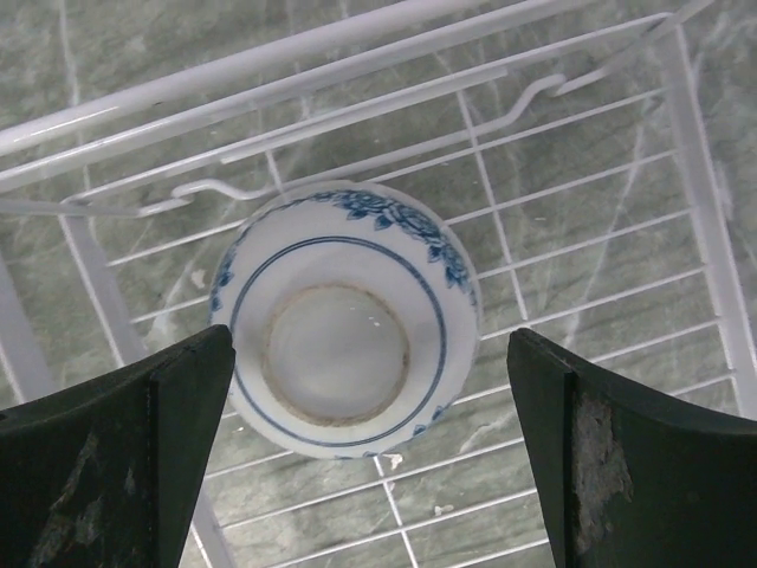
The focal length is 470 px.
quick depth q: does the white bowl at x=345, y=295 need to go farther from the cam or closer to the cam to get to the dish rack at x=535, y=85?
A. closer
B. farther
B
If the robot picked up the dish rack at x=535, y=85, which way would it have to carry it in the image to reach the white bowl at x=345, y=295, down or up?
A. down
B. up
A
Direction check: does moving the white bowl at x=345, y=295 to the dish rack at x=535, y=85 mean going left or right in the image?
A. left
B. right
B
